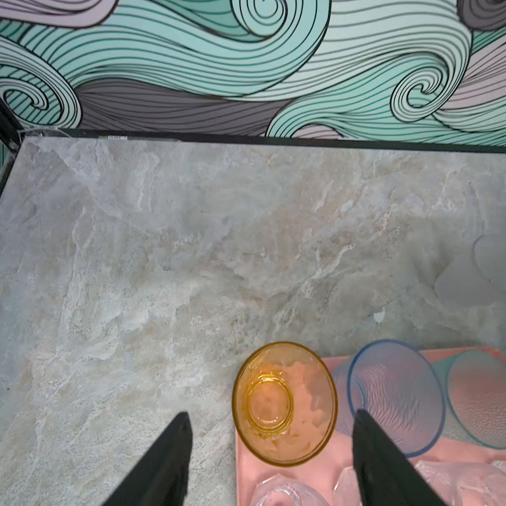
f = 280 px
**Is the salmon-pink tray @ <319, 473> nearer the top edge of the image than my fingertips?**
No.

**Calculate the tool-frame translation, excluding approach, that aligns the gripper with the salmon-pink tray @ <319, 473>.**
It's 5.3 centimeters to the right and 26.7 centimeters down in the gripper's frame.

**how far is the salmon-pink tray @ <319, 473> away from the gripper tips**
Distance is 29.9 centimeters.

